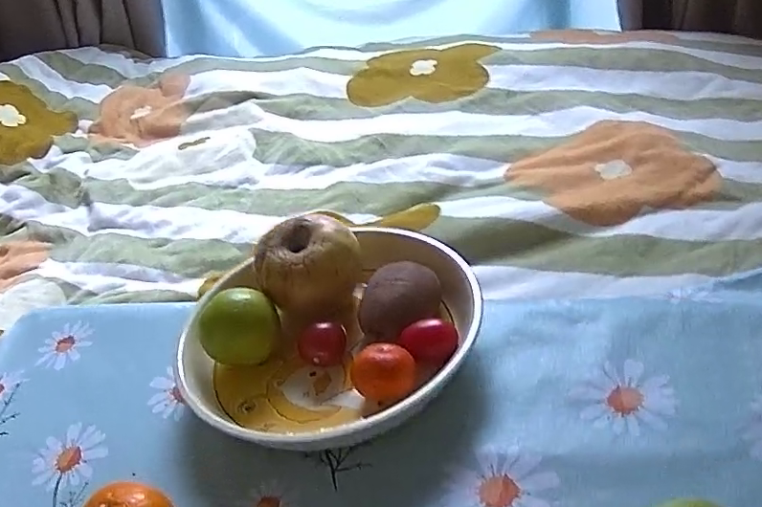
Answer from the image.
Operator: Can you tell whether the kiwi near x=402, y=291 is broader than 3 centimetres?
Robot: Yes
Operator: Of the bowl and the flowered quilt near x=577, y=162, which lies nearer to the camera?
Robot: The bowl
